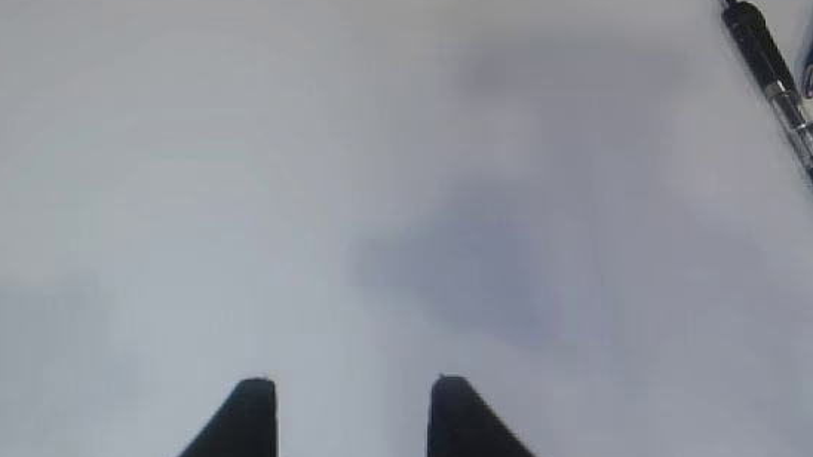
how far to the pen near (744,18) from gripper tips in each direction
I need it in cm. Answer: Right by 18.8 cm / up by 4.5 cm / forward by 26.5 cm
